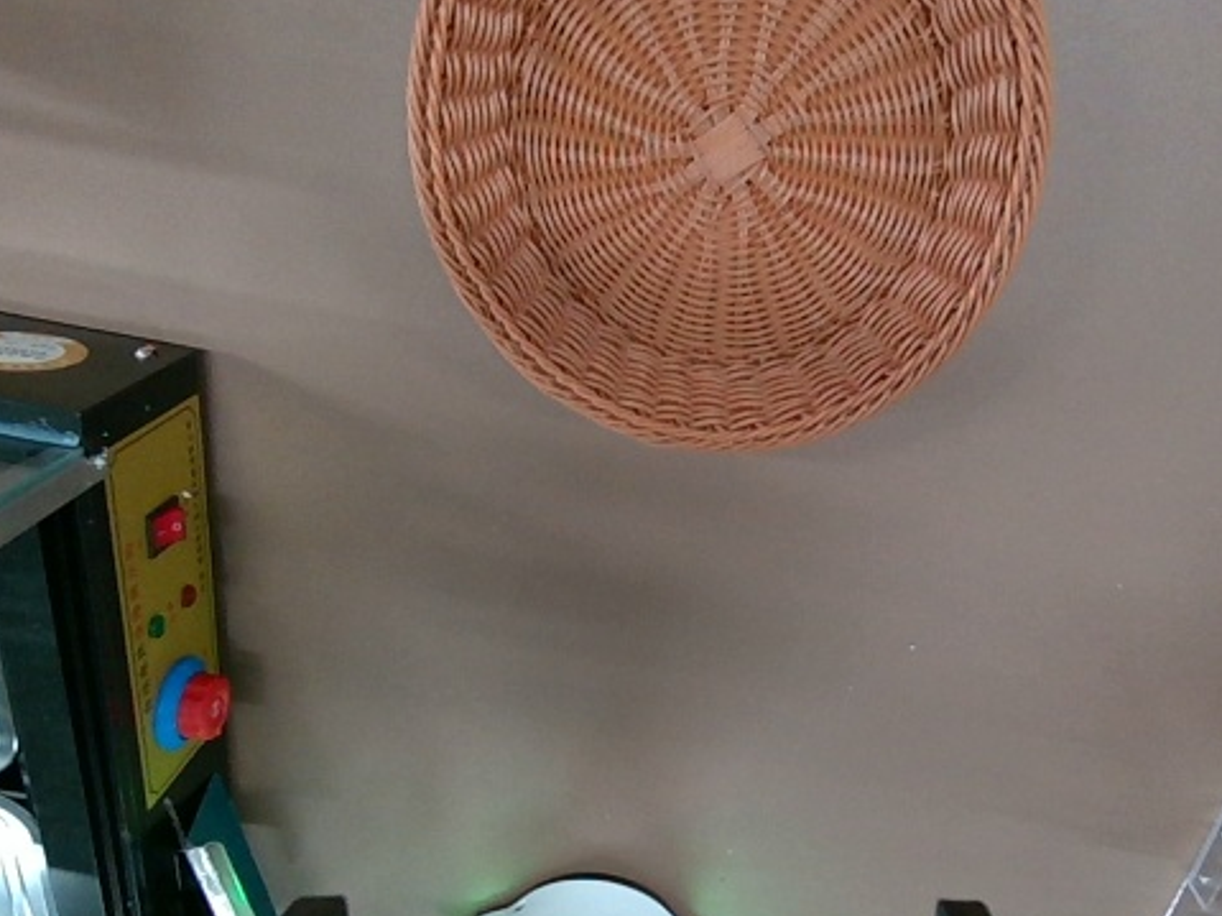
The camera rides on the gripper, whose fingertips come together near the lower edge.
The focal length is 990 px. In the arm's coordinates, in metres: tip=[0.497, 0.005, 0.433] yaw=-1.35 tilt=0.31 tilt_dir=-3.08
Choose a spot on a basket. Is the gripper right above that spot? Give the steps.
Basket: at (725, 200)
Going straight down, the gripper lands at: (732, 343)
Offset right in the picture ≈ -0.003 m
Offset up in the picture ≈ 0.073 m
Picture right, in the arm's axes = (cos(yaw), sin(yaw)) = (cos(-1.35), sin(-1.35)) = (0.219, -0.976)
Picture up, in the arm's axes = (-sin(yaw), cos(yaw)) = (0.976, 0.219)
Move = offset right · picture right + offset up · picture up = -0.003 · (0.219, -0.976) + 0.073 · (0.976, 0.219) = (0.071, 0.019) m
Goal = tip + move = (0.497, 0.005) + (0.071, 0.019) = (0.568, 0.024) m
Distance to move = √(0.071² + 0.019²) = 0.073 m
Lined up (within 0.02 m)? 0.073 ≥ 0.02, so no
